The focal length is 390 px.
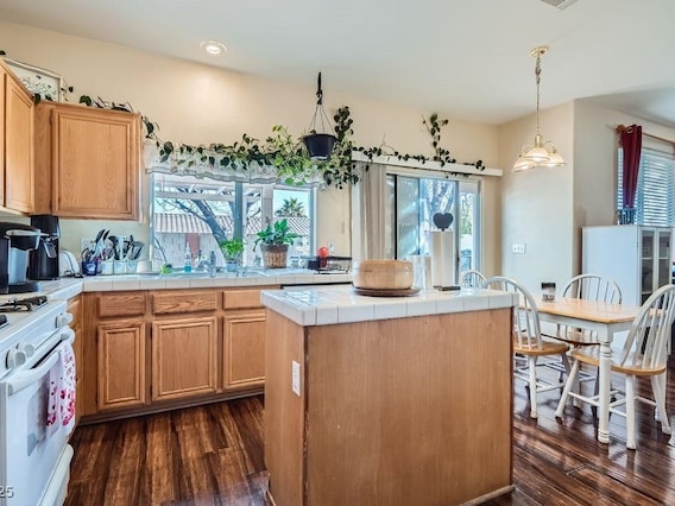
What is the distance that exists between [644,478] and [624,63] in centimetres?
330

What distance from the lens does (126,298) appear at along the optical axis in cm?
249

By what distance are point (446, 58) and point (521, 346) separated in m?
2.41

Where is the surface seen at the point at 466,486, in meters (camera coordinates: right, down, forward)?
(0.56, 1.03, 1.71)

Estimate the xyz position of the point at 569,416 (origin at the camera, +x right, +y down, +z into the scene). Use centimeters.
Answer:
(157, 111, 266)

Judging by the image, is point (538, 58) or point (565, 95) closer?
point (538, 58)

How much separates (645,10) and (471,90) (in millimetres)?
1515

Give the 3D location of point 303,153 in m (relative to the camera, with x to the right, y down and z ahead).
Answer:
(-0.33, -0.96, 3.73)

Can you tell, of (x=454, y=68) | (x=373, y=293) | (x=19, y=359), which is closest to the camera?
(x=19, y=359)

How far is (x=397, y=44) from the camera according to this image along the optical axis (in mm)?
3073

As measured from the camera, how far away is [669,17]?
2763 mm

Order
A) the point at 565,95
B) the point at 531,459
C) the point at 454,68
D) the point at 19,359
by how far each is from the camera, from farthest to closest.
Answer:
the point at 565,95 → the point at 454,68 → the point at 531,459 → the point at 19,359

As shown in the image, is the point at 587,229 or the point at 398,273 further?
the point at 587,229

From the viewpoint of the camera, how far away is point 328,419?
1.40 m

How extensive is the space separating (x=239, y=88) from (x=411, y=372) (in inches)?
122

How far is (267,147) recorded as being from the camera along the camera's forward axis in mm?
3649

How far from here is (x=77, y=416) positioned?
2.33 metres

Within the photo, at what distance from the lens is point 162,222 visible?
10.7 feet

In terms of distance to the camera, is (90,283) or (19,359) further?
(90,283)

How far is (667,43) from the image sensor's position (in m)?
3.12

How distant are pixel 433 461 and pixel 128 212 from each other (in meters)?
2.54

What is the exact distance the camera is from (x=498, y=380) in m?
1.79

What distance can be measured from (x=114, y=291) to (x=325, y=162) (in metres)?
2.25
